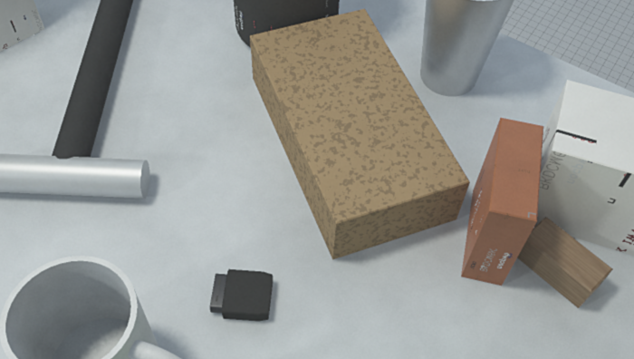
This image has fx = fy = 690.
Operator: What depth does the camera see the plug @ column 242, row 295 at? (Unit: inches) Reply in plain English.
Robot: In this image, the depth of the plug @ column 242, row 295 is roughly 17.1 in.
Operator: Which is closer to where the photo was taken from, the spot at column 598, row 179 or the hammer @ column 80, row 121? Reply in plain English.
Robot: Comparing how far the spot at column 598, row 179 and the hammer @ column 80, row 121 are from the camera, the nearer is the spot at column 598, row 179.
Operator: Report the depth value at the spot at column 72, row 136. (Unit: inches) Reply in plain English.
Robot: The range from the camera to the spot at column 72, row 136 is 19.1 in.
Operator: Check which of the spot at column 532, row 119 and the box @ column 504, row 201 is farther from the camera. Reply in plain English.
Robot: Of the spot at column 532, row 119 and the box @ column 504, row 201, the camera is farther from the spot at column 532, row 119.
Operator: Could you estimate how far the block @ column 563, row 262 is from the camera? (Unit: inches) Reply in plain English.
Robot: Relative to the camera, the block @ column 563, row 262 sits at a depth of 17.2 in.
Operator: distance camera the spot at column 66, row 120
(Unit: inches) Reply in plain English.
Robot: The range from the camera to the spot at column 66, row 120 is 19.5 in.
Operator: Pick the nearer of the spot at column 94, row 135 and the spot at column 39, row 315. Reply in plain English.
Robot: For the spot at column 94, row 135 versus the spot at column 39, row 315, closer to the camera is the spot at column 39, row 315.
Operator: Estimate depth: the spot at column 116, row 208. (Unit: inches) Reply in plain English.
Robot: The depth of the spot at column 116, row 208 is 19.0 in.
